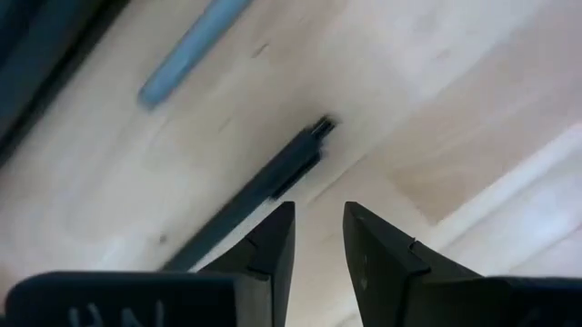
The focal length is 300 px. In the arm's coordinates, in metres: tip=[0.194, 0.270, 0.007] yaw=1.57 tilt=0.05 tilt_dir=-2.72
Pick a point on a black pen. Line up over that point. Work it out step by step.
Black pen: at (269, 184)
Spot straight below the gripper: (318, 200)
Error right in the image ≈ -0.020 m
Error up in the image ≈ 0.007 m
Image right, in the arm's axes = (cos(yaw), sin(yaw)) = (cos(1.57), sin(1.57)) = (0.001, 1.000)
Image up, in the arm's axes = (-sin(yaw), cos(yaw)) = (-1.000, 0.001)
Move = error right · image right + error up · image up = -0.020 · (0.001, 1.000) + 0.007 · (-1.000, 0.001) = (-0.007, -0.020) m
Target = tip + move = (0.194, 0.270) + (-0.007, -0.020) = (0.187, 0.250) m
Length of the move = √((-0.007)² + (-0.020)²) = 0.021 m
Already lined up (within 0.02 m)? 0.021 ≥ 0.02, so no
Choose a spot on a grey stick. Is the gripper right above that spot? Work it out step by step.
Grey stick: at (192, 52)
Spot straight below the gripper: (318, 200)
Error right in the image ≈ -0.045 m
Error up in the image ≈ 0.058 m
Image right, in the arm's axes = (cos(yaw), sin(yaw)) = (cos(1.57), sin(1.57)) = (0.001, 1.000)
Image up, in the arm's axes = (-sin(yaw), cos(yaw)) = (-1.000, 0.001)
Move = error right · image right + error up · image up = -0.045 · (0.001, 1.000) + 0.058 · (-1.000, 0.001) = (-0.058, -0.045) m
Target = tip + move = (0.194, 0.270) + (-0.058, -0.045) = (0.136, 0.225) m
Length of the move = √((-0.058)² + (-0.045)²) = 0.073 m
Lined up (within 0.02 m)? 0.073 ≥ 0.02, so no
